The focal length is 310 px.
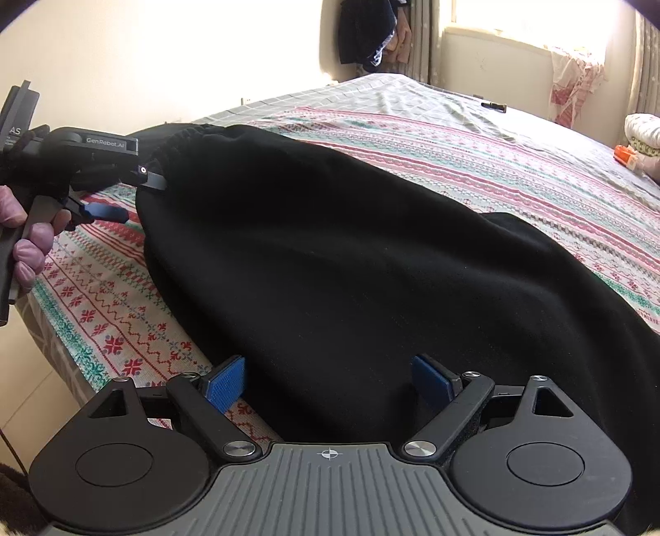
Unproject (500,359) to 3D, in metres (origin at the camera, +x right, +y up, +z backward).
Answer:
(0.091, -0.040, -0.146)

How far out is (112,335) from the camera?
18.1 cm

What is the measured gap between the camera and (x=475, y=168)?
42.7 centimetres

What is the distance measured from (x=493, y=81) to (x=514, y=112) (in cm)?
118.4

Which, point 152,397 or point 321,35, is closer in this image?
point 152,397

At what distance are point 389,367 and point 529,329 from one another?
0.10 m

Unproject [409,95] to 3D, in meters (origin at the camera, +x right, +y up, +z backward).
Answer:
(0.307, 0.750, -1.030)

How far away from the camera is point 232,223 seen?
0.23 meters

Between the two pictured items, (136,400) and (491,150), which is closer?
(136,400)

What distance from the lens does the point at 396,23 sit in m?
1.63

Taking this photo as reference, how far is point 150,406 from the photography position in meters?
0.07

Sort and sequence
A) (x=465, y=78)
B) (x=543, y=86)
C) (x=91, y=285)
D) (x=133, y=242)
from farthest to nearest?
(x=465, y=78)
(x=543, y=86)
(x=133, y=242)
(x=91, y=285)

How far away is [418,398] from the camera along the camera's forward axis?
5.11 inches

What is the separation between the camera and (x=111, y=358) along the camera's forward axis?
0.546 ft

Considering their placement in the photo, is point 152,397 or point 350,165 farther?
point 350,165

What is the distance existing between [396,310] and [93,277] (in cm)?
27.2

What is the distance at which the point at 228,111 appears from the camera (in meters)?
0.76

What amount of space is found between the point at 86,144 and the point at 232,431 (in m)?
0.22

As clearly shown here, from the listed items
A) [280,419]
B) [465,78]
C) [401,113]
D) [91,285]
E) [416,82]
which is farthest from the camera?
[465,78]

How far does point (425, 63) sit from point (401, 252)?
2496 millimetres

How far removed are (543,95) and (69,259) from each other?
275.8 centimetres

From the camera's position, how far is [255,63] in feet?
4.68

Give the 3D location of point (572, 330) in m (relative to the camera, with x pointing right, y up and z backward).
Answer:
(0.170, -0.032, -0.168)
